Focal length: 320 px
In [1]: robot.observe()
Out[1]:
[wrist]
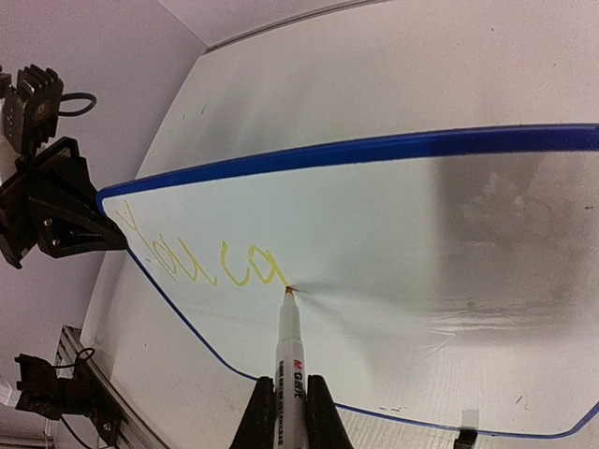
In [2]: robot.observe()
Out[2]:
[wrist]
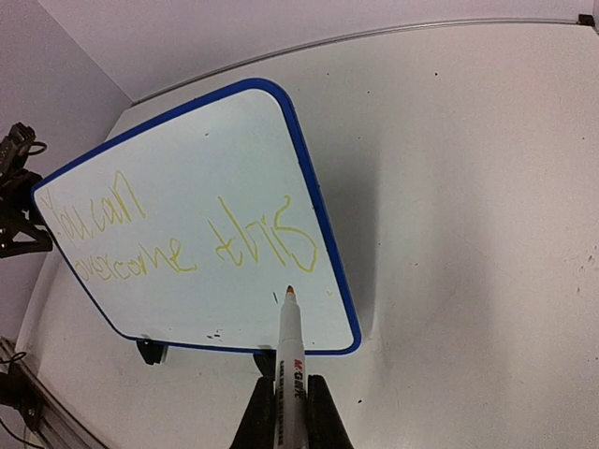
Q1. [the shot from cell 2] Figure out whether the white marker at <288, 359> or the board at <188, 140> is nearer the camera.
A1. white marker

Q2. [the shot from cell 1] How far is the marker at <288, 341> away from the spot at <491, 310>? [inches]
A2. 2.9

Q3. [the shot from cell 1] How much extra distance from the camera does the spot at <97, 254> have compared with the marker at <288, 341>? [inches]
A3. 19.2

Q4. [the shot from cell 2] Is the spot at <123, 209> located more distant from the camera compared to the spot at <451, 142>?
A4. no

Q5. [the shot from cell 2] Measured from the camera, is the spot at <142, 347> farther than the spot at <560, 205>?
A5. yes

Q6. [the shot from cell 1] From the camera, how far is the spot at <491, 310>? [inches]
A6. 3.9

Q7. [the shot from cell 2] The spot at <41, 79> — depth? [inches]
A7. 23.1

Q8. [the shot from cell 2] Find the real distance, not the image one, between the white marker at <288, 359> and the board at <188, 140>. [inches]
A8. 5.4

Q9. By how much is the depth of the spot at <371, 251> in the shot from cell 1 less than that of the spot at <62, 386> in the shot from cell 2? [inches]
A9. 11.2

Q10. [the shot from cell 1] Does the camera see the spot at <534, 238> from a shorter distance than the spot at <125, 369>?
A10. yes

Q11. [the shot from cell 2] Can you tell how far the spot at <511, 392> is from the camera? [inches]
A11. 7.4

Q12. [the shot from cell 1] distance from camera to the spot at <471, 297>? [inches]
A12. 3.9

